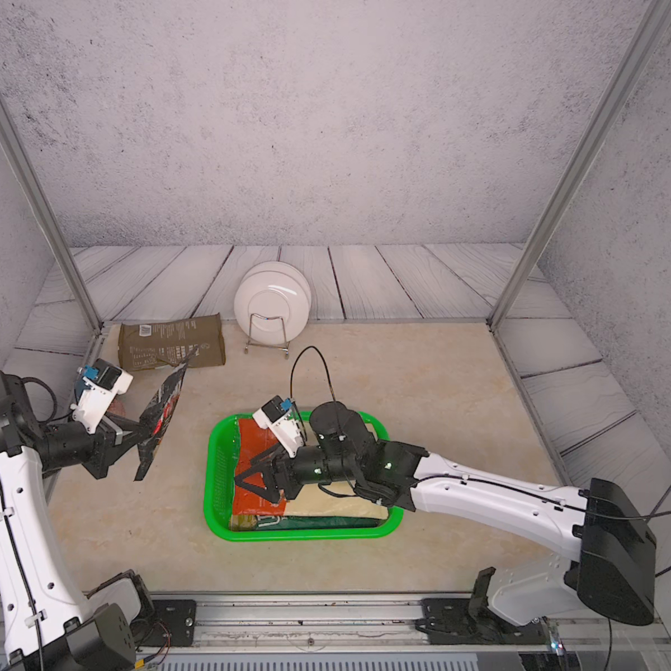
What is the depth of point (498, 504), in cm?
47.8
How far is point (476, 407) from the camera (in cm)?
105.4
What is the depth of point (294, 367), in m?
0.638
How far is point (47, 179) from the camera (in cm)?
94.5
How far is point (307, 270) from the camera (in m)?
1.127
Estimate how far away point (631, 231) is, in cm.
80.0
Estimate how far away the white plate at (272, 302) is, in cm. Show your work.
True size ≈ 20.5 cm
Endpoints: (234, 294), (310, 311)
Apparent size = sqrt((310 - 234)^2 + (311 - 294)^2) = 78 px
Focal length ≈ 420 px
Depth = focal length * true size / apparent size = 420 * 20.5 / 78 = 110.4 cm
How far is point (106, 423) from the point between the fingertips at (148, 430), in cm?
9.2
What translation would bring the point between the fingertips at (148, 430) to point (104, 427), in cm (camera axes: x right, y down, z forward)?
-2.8, -2.1, -9.7
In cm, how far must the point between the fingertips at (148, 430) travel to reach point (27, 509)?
25.1
